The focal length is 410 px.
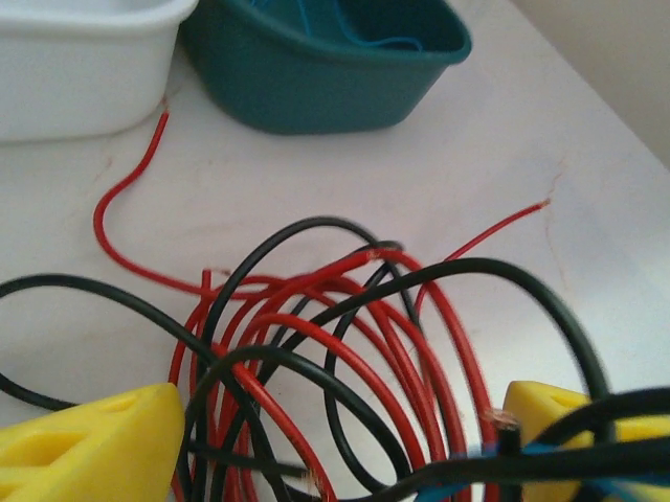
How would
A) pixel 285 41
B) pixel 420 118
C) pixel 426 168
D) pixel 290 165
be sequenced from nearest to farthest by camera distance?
pixel 285 41 → pixel 290 165 → pixel 426 168 → pixel 420 118

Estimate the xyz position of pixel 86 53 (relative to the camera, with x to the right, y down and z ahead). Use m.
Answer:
(-0.082, -0.065, 0.134)

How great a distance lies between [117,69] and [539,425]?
6.55 inches

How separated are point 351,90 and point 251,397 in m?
0.162

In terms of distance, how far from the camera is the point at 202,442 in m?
0.111

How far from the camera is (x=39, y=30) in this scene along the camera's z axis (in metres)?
0.121

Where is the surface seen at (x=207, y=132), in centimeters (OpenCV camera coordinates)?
(-6.5, -6.0, 20.8)

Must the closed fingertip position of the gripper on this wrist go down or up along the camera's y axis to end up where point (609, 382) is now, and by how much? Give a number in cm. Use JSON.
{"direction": "down", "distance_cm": 3.9}

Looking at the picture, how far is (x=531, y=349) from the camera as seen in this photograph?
0.714 ft

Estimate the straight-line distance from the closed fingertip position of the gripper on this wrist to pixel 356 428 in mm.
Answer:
72

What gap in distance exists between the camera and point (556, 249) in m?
0.279

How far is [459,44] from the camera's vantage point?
0.247 m

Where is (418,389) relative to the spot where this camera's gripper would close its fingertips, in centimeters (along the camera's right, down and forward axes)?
(1.8, -0.2, 0.3)

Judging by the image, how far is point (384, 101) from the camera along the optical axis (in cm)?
23.3

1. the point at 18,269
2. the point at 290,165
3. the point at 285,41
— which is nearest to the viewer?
the point at 18,269

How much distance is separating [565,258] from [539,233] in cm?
2.4

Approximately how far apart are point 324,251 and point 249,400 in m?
0.103

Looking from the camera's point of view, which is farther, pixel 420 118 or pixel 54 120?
pixel 420 118

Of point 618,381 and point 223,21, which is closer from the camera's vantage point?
point 223,21

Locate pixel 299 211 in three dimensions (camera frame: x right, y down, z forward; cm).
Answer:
(-1.8, -1.9, 20.4)

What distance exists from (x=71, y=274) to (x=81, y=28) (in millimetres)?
81

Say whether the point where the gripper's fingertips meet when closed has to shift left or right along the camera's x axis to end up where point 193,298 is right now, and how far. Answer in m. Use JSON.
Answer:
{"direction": "left", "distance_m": 0.057}

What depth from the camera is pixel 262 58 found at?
0.182 m

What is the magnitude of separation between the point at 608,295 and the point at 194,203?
0.269 m

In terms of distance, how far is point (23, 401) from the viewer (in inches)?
4.73

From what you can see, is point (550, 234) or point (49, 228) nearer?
point (49, 228)

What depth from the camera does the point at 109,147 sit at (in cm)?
17.9
